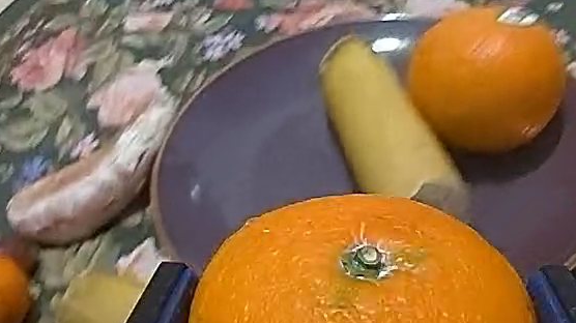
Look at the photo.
Prompt: Measured side to side, is the orange at x=489, y=72 larger than 45mm? Answer yes or no.
Response: yes

Prompt: Work out how far the orange at x=489, y=72 is from the camera's viewpoint. A rough figure will do.
Response: 246mm

Prompt: Could you estimate how far the dark purple plate at x=253, y=147 is from the camera? A rough figure will do.
Response: 292mm

